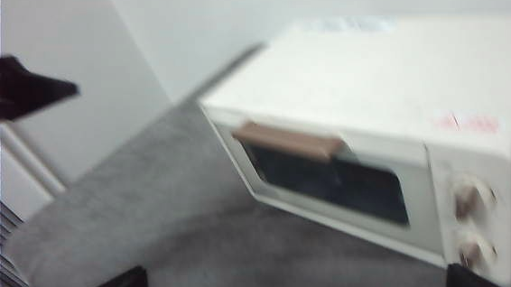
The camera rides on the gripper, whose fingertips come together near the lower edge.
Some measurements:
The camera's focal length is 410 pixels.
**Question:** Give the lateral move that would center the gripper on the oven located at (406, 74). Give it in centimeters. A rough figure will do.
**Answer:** Just about 10 cm right.

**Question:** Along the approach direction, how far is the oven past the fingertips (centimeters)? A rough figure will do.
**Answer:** About 29 cm along the axis.

